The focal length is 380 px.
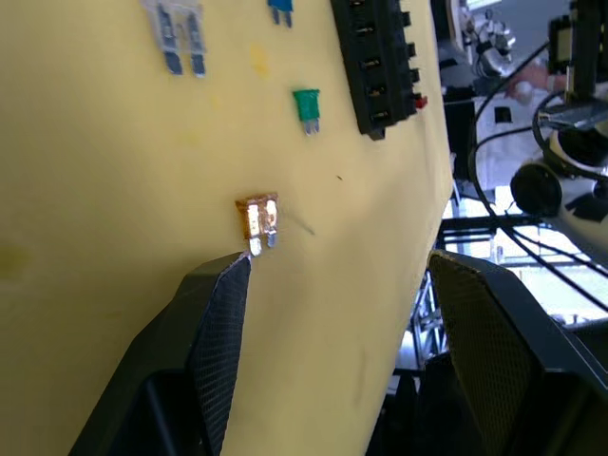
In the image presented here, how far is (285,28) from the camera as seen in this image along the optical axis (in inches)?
6.11

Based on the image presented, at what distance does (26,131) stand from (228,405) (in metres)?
0.064

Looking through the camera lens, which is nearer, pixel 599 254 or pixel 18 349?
pixel 18 349

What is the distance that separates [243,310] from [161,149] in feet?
0.143

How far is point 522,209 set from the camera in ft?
1.434

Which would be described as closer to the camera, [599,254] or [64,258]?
[64,258]

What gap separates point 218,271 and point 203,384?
2.2cm

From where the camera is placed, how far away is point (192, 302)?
67 millimetres

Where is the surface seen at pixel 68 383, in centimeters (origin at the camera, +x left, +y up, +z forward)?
(4.3, -2.8, 6.8)

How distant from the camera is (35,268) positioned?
0.066 meters

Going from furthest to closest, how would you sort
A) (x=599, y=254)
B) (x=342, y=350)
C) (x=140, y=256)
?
1. (x=599, y=254)
2. (x=342, y=350)
3. (x=140, y=256)

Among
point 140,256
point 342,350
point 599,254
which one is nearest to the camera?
point 140,256

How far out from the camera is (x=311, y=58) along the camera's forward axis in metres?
0.175

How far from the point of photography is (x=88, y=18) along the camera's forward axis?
7.8cm

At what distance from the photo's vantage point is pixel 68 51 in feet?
0.244

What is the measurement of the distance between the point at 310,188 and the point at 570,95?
27.5 cm

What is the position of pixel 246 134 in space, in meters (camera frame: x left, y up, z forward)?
(0.018, 0.031, 0.123)

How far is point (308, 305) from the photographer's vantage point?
0.475ft

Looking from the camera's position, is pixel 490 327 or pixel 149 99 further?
pixel 149 99

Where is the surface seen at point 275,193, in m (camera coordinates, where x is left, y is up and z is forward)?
(0.009, 0.012, 0.129)

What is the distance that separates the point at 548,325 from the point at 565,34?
1.059 ft

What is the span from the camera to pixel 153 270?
3.36 inches
